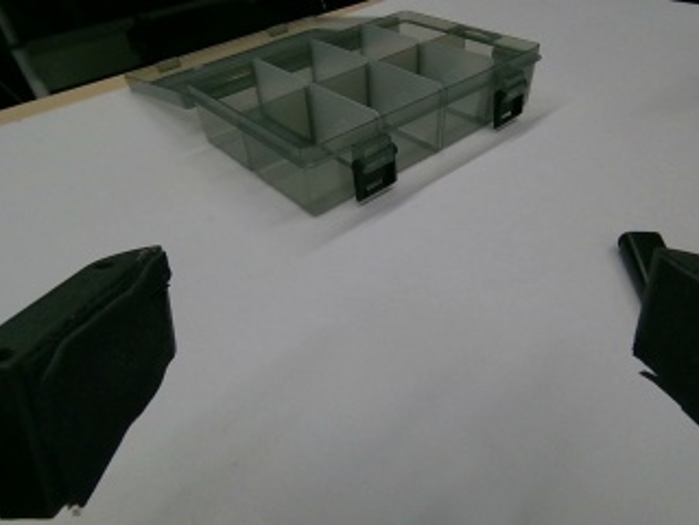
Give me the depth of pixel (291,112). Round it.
Approximately 29 centimeters
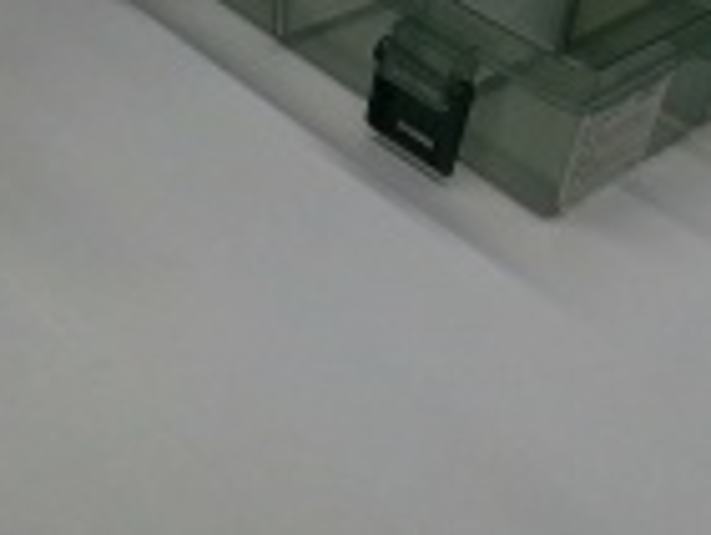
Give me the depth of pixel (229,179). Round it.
Approximately 26 centimeters
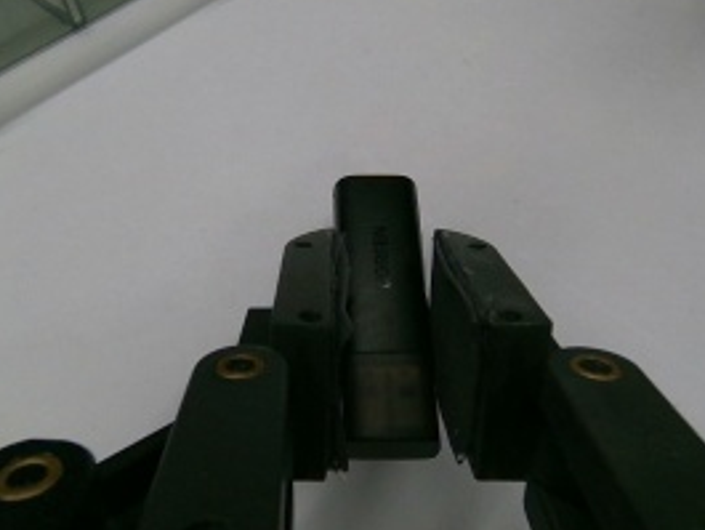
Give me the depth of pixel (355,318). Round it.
Approximately 10 centimeters
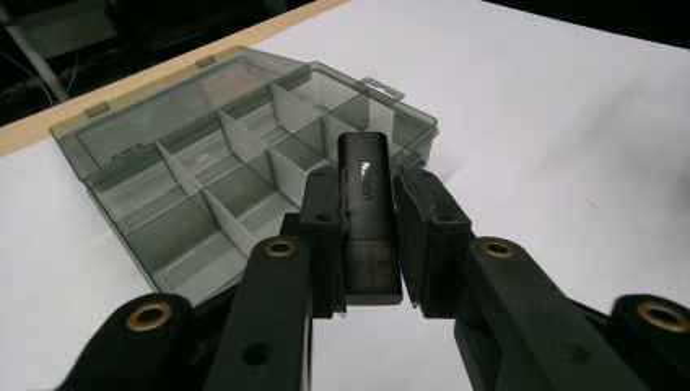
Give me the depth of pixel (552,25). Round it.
Approximately 42 centimeters
